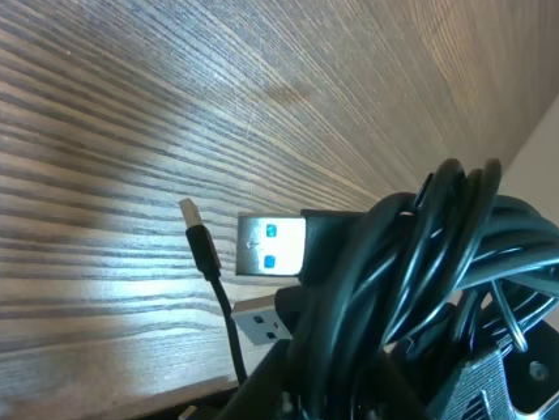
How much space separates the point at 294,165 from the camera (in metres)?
0.283

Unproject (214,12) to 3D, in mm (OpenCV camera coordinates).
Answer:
(-27, -85, 187)

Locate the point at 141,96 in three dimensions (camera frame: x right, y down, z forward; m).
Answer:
(-0.057, -0.048, 0.188)

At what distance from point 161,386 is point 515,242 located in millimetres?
292

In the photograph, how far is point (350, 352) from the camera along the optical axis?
0.088m

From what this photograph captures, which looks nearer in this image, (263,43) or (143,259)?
(263,43)

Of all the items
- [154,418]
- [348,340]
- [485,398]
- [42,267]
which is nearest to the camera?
[348,340]

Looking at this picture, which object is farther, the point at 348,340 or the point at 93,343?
the point at 93,343

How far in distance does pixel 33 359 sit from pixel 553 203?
2.364 ft

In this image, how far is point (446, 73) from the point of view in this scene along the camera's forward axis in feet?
1.168

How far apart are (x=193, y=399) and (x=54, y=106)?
0.928 ft

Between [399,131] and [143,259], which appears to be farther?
[399,131]

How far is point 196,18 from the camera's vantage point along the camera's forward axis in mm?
184

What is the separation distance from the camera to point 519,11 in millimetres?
387

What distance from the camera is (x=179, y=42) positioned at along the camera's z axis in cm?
18.5

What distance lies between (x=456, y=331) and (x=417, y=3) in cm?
24.1

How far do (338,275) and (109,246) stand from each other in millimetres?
162

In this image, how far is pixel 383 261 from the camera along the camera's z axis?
0.305ft

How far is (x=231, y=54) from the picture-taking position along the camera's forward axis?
0.205 metres

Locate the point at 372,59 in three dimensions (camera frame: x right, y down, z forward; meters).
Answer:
(0.063, -0.100, 0.277)

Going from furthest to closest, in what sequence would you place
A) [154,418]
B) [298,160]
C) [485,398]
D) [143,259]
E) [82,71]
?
[154,418] > [298,160] > [143,259] > [82,71] > [485,398]

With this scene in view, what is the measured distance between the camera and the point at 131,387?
0.298 metres

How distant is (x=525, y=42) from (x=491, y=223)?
449mm
